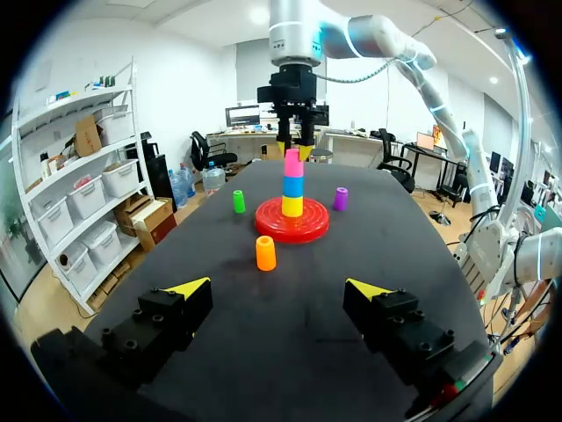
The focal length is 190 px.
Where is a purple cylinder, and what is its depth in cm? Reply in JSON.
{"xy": [340, 201], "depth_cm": 48.1}
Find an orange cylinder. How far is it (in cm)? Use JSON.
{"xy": [266, 259], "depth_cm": 29.1}
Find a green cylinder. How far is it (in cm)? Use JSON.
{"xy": [237, 195], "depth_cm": 46.7}
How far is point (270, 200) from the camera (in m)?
0.479
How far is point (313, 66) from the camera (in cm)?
25.2
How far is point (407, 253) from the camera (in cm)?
32.2
